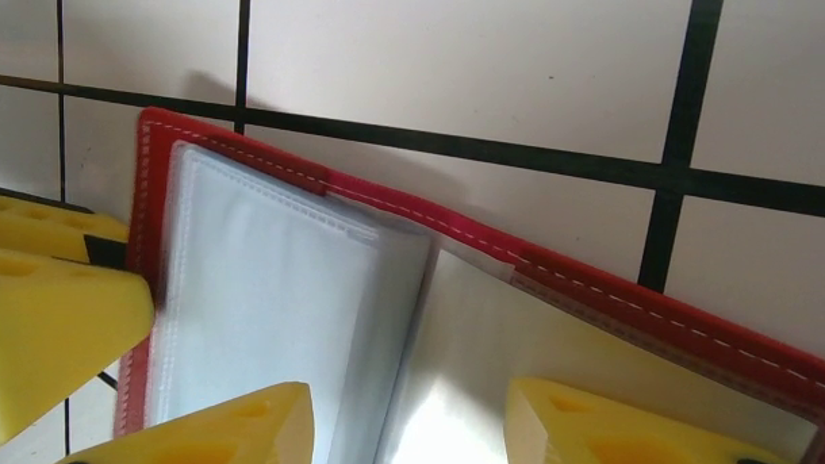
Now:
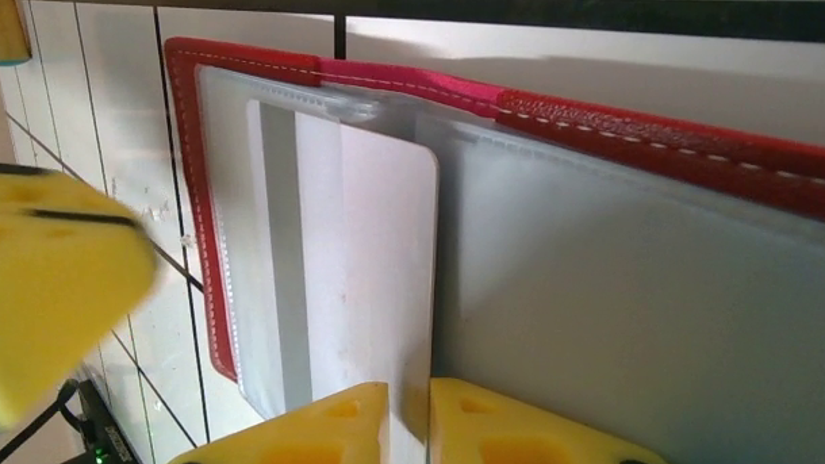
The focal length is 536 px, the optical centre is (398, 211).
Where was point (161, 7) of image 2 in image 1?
[68, 95]
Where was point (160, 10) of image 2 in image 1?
[66, 97]
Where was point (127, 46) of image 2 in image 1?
[23, 125]
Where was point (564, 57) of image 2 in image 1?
[401, 167]
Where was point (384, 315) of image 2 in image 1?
[269, 358]
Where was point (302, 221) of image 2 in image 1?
[200, 284]
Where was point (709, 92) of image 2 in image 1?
[484, 194]
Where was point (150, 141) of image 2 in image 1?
hidden
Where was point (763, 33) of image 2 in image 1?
[509, 161]
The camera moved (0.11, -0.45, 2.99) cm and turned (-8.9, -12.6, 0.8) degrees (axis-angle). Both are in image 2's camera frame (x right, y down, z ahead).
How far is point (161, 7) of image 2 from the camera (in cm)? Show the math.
In image 1: (68, 95)
Lens distortion: small
Without the rotation = (68, 95) rotated by (8.9, 12.6, -0.8) degrees = (201, 24)
Disparity in x = 201 − 161 = 40 px
Pixels from centre = 201 − 398 = -197 px
Depth = (focal length × move right − pixels from centre × move ahead) ÷ disparity = (536 × 0.11 − (-197) × 2.99) ÷ 40 = (58.96 − (-589.03)) ÷ 40 = 647.99 ÷ 40 = 16.2 cm
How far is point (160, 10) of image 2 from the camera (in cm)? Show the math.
In image 1: (66, 97)
Lens distortion: small
Without the rotation = (66, 97) rotated by (8.9, 12.6, -0.8) degrees = (200, 27)
Disparity in x = 200 − 160 = 40 px
Pixels from centre = 200 − 398 = -198 px
Depth = (focal length × move right − pixels from centre × move ahead) ÷ disparity = (536 × 0.11 − (-198) × 2.99) ÷ 40 = (58.96 − (-592.02)) ÷ 40 = 650.98 ÷ 40 = 16.3 cm
